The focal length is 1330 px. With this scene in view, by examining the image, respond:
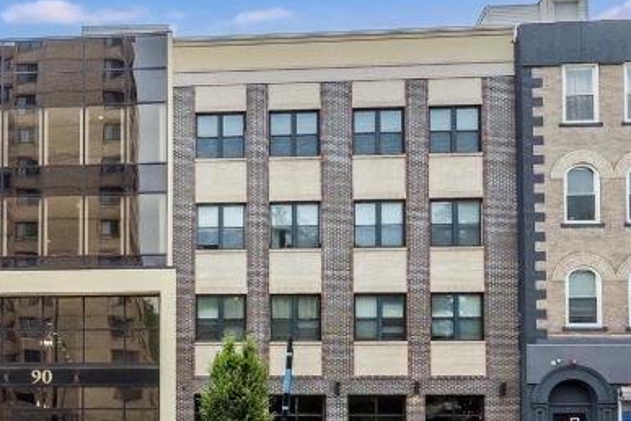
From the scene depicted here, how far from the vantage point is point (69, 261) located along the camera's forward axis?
39.2 m

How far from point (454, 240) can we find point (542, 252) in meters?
2.52

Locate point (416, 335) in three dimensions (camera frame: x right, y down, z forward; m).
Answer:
(2.91, 3.61, 39.18)

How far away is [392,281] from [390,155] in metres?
3.69

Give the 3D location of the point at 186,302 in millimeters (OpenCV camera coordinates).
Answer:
(-3814, 2728, 39358)

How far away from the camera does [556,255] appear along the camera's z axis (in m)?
39.0

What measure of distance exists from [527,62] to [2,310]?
17.2m

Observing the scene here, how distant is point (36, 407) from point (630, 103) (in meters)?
19.5

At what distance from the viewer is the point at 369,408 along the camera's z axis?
39164 millimetres

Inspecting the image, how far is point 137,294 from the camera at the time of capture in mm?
39233

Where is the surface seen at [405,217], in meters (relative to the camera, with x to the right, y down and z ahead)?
(2.62, 0.21, 39.44)

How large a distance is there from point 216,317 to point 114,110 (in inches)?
272

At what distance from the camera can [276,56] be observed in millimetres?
39740

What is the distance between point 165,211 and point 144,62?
4.58 meters

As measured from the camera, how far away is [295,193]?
130 feet

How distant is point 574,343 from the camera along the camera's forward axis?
3869 centimetres

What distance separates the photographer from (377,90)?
39.7 metres

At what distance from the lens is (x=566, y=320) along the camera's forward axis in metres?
38.9
